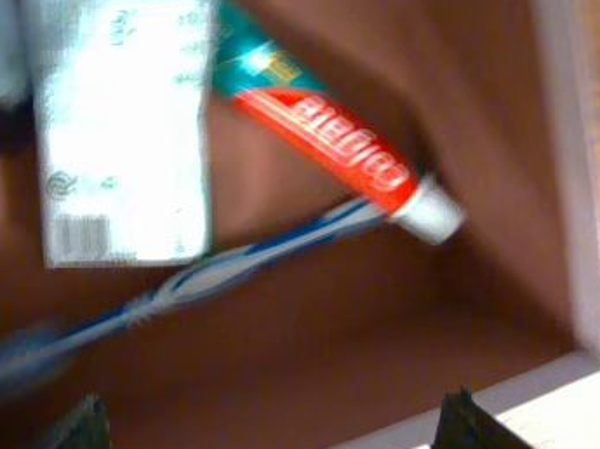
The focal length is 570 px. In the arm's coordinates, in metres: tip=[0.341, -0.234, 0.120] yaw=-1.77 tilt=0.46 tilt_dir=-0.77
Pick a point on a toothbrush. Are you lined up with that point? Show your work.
Toothbrush: at (23, 362)
Going straight down, the gripper lands at: (190, 288)
Error right in the picture ≈ -0.060 m
Error up in the picture ≈ -0.025 m
Picture right, in the arm's axes = (cos(yaw), sin(yaw)) = (cos(-1.77), sin(-1.77)) = (-0.198, -0.980)
Picture up, in the arm's axes = (-sin(yaw), cos(yaw)) = (0.980, -0.198)
Move = error right · picture right + error up · picture up = -0.060 · (-0.198, -0.980) + (-0.025) · (0.980, -0.198) = (-0.013, 0.064) m
Goal = tip + move = (0.341, -0.234) + (-0.013, 0.064) = (0.328, -0.170) m
Length of the move = √((-0.013)² + 0.064²) = 0.065 m
Lined up (within 0.02 m)? 0.065 ≥ 0.02, so no
